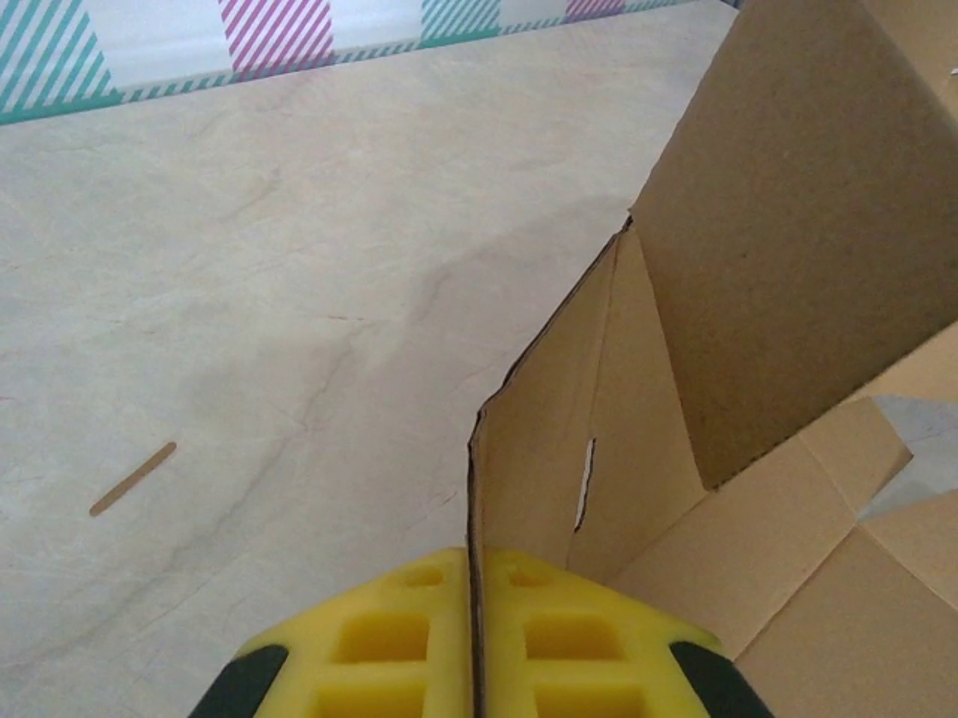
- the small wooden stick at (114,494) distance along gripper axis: 119 millimeters.
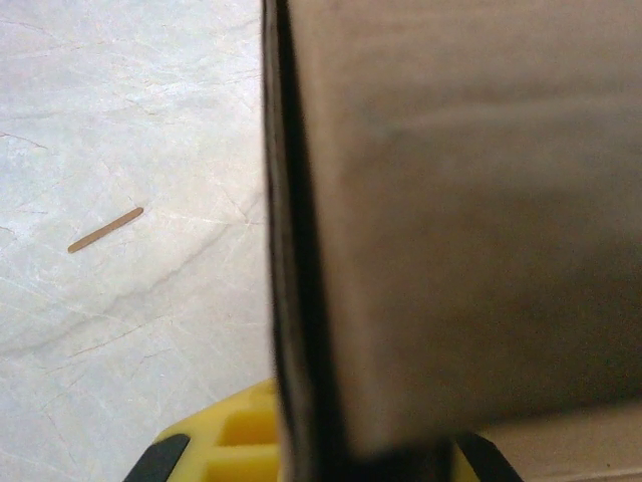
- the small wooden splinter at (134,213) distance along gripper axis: 120 millimeters.
